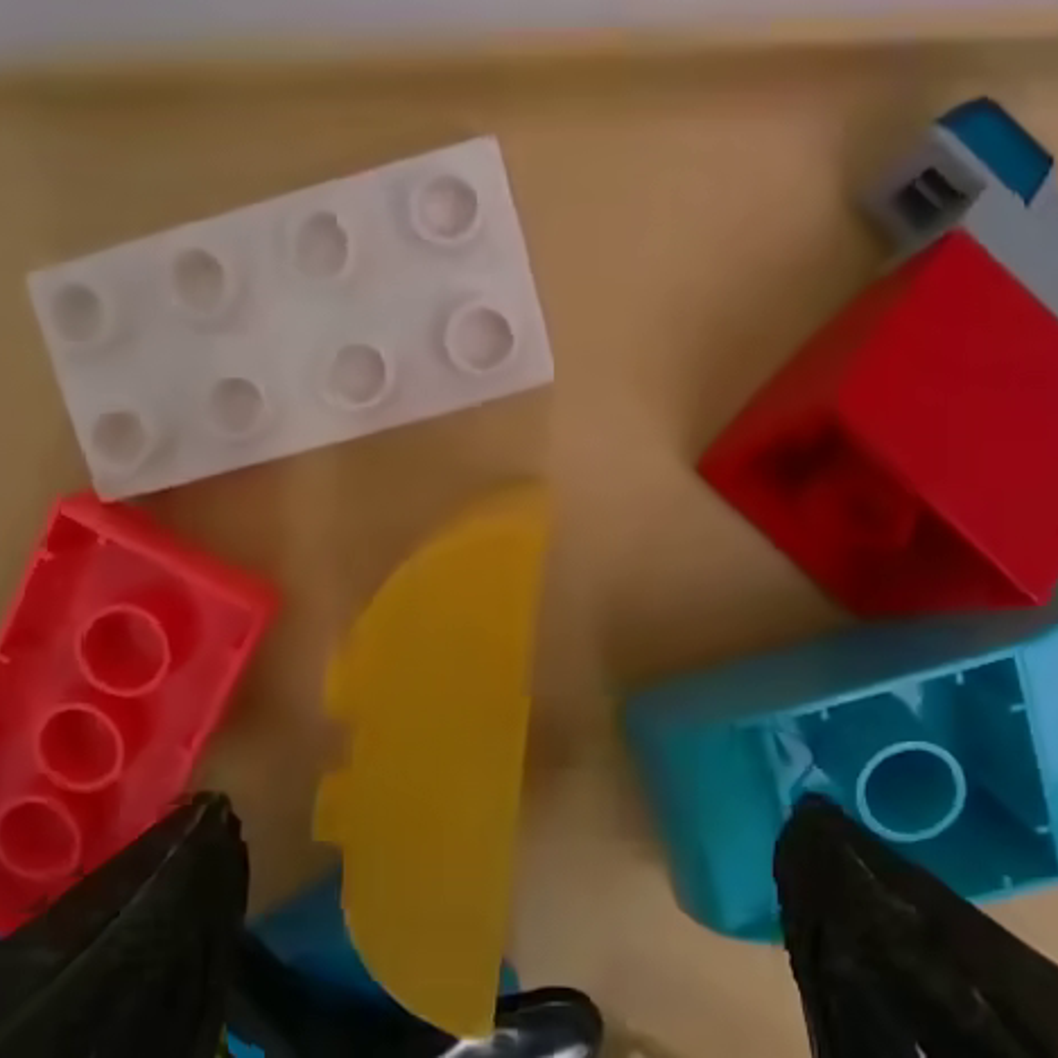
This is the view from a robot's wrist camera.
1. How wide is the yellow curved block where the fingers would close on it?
0.021 meters
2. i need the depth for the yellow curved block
0.102 meters
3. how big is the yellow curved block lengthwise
0.058 meters
